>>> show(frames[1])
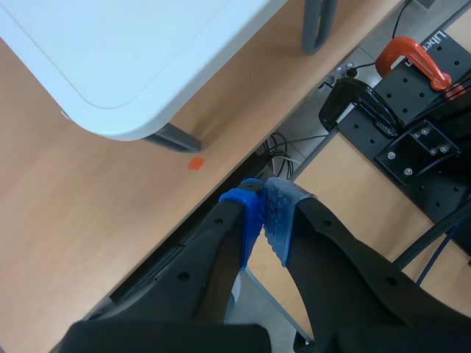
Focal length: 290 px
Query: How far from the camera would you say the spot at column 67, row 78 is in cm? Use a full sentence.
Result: The distance between the lens and the spot at column 67, row 78 is 23.9 cm.
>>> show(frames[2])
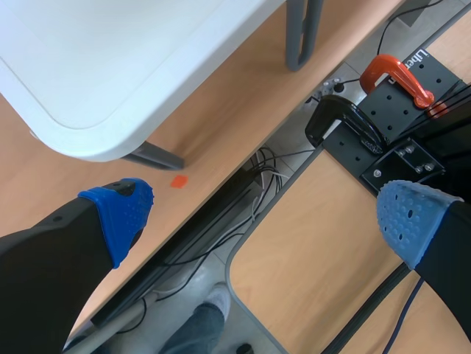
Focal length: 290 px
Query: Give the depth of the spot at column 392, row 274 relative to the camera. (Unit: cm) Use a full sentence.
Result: Looking through the camera, the spot at column 392, row 274 is about 37.7 cm away.
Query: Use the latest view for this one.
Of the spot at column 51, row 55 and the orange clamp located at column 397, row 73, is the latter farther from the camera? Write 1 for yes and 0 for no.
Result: 1
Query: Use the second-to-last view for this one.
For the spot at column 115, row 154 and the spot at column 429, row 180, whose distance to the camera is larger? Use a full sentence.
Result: Of the spot at column 115, row 154 and the spot at column 429, row 180, the more distant from the viewpoint is the spot at column 115, row 154.
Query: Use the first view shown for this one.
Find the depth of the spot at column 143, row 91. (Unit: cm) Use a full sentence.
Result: The range from the camera to the spot at column 143, row 91 is 23.8 cm.
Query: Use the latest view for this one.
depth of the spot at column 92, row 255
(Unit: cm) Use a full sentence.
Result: The image puts the spot at column 92, row 255 at a depth of 8.4 cm.
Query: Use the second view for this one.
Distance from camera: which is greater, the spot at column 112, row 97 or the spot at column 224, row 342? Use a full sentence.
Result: Of the spot at column 112, row 97 and the spot at column 224, row 342, the more distant from the viewpoint is the spot at column 224, row 342.
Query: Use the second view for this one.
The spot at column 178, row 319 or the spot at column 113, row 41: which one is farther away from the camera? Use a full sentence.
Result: Between the spot at column 178, row 319 and the spot at column 113, row 41, the greater distance from the camera belongs to the spot at column 178, row 319.
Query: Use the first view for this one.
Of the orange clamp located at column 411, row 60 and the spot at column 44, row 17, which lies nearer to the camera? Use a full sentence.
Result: Between the orange clamp located at column 411, row 60 and the spot at column 44, row 17, the one closer to the camera is the spot at column 44, row 17.
